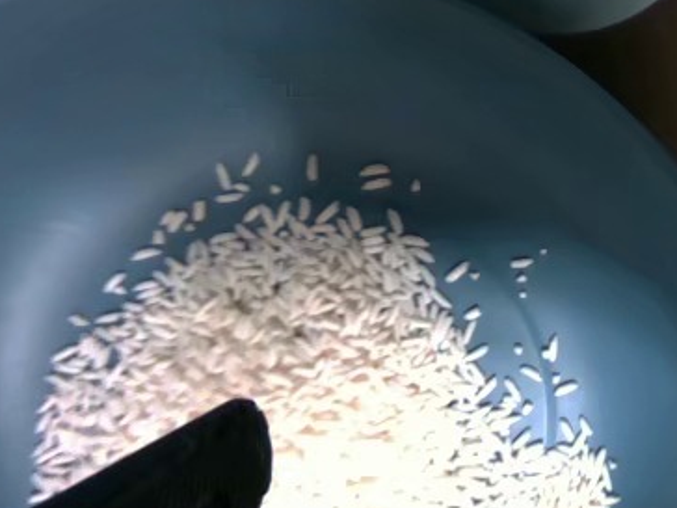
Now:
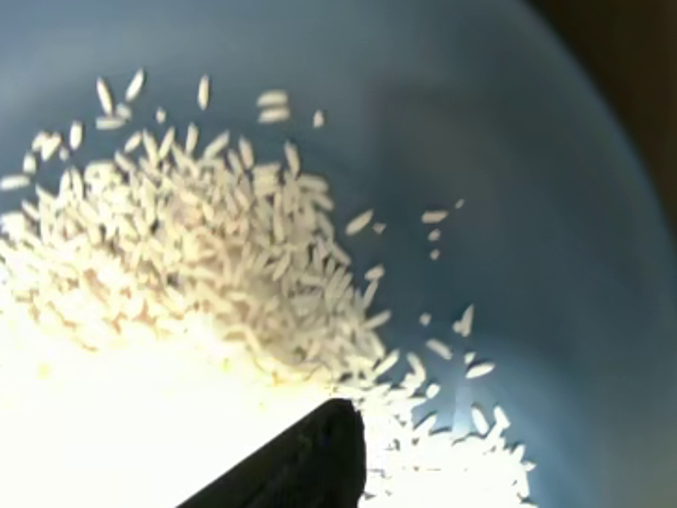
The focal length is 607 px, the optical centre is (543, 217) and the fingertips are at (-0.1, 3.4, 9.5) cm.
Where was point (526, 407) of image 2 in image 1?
[606, 416]
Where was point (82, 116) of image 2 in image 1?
[205, 196]
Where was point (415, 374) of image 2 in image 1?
[512, 397]
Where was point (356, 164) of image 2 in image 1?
[451, 223]
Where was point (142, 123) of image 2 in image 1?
[259, 199]
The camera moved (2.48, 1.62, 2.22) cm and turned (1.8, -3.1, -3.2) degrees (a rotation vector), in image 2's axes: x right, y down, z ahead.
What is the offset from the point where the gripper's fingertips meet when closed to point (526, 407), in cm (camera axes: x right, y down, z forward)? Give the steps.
In image 1: (606, 416)
Lens distortion: small
Corrected for the turn = (606, 416) rotated by (-1.8, 3.1, 3.2) degrees = (628, 443)
Shift in x = 628 − 526 = 102 px
Pixels from centre = 628 − 543 = 85 px
Depth = (focal length × move right − pixels from centre × move ahead) ÷ shift = (607 × 2.48 − 85 × 2.22) ÷ 102 = (1505.36 − 188.7) ÷ 102 = 1316.66 ÷ 102 = 12.9 cm
Right of the camera = (x − centre x) × depth ÷ focal length = (526 − 543) × 12.9 ÷ 607 = -0.4 cm
Down from the camera = (y − centre y) × depth ÷ focal length = (407 − 217) × 12.9 ÷ 607 = 4.0 cm
Offset = (right, down, depth) − fingertips = (-0.4, 4.0, 12.9) − (-0.1, 3.4, 9.5) = (-0.3, 0.6, 3.4) cm
Would closing now pinch that exact spot? no
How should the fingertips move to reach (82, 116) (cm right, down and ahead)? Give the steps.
In image 1: (205, 196)
Lens distortion: small
Corrected for the turn = (205, 196) rotated by (-1.8, 3.1, 3.2) degrees = (248, 198)
Shift in x = 248 − 82 = 166 px
Pixels from centre = 248 − 543 = -295 px
Depth = (focal length × move right − pixels from centre × move ahead) ÷ shift = (607 × 2.48 − (-295) × 2.22) ÷ 166 = (1505.36 − (-654.9)) ÷ 166 = 2160.26 ÷ 166 = 13.0 cm
Right of the camera = (x − centre x) × depth ÷ focal length = (82 − 543) × 13.0 ÷ 607 = -9.9 cm
Down from the camera = (y − centre y) × depth ÷ focal length = (116 − 217) × 13.0 ÷ 607 = -2.2 cm
Offset = (right, down, depth) − fingertips = (-9.9, -2.2, 13.0) − (-0.1, 3.4, 9.5) = (-9.8, -5.6, 3.5) cm
Would closing now pinch that exact spot? no
